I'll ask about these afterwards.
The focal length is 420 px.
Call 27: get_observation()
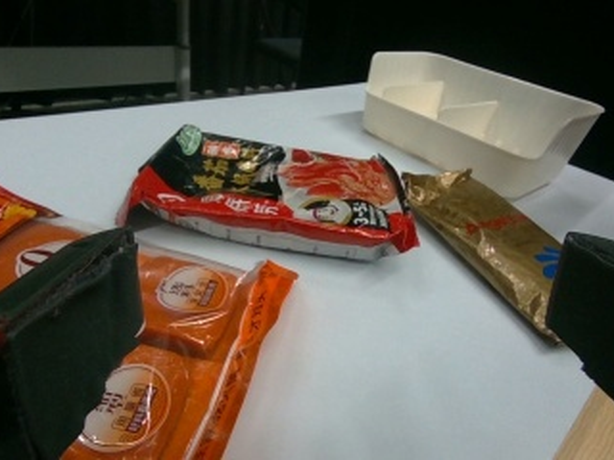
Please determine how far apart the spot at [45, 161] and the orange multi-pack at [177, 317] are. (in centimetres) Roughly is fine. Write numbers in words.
twenty-four centimetres
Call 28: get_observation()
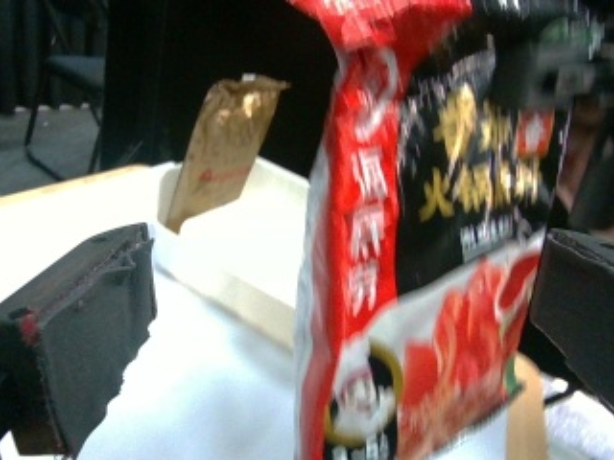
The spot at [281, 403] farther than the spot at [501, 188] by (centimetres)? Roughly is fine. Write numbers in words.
thirteen centimetres
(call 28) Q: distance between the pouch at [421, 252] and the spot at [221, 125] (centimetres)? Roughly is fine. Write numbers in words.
twenty-three centimetres
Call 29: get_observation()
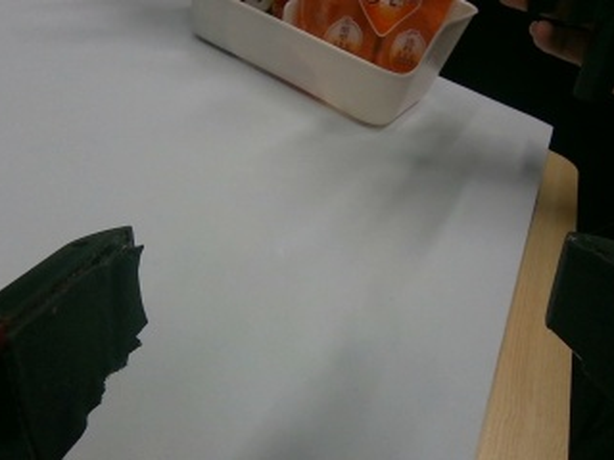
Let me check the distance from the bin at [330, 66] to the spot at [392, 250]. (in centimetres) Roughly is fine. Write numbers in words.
seventeen centimetres
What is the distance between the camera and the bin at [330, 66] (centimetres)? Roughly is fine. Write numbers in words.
thirty-three centimetres
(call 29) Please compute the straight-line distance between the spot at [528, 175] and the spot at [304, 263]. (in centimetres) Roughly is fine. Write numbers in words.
twenty-six centimetres
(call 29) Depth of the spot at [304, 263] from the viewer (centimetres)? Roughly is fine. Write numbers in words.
twenty-two centimetres
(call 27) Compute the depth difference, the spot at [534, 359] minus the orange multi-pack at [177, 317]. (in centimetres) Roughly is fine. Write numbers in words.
five centimetres
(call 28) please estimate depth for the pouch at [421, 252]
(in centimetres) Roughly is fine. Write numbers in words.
sixteen centimetres
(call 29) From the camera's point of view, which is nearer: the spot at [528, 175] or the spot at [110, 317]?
the spot at [110, 317]
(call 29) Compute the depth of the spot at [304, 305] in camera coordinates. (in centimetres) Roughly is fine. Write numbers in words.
twenty centimetres
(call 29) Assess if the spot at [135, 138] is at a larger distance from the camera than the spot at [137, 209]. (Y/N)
Y
